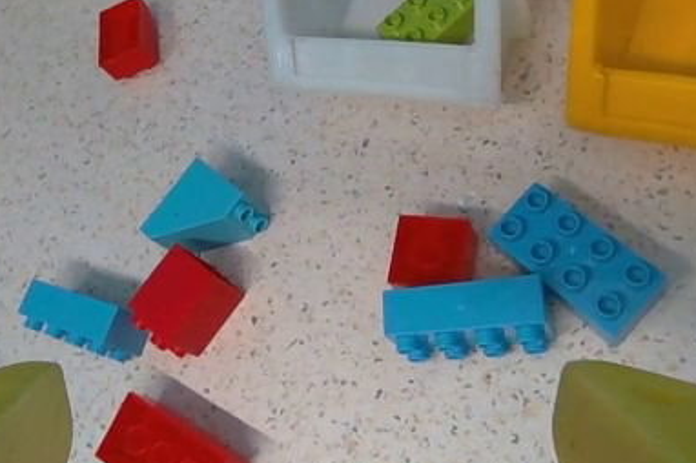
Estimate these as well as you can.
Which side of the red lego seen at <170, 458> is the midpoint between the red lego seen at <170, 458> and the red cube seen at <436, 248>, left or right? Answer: right
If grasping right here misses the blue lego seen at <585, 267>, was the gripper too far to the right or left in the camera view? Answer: left
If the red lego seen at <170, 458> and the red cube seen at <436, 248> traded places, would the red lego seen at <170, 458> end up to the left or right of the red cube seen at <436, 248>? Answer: right
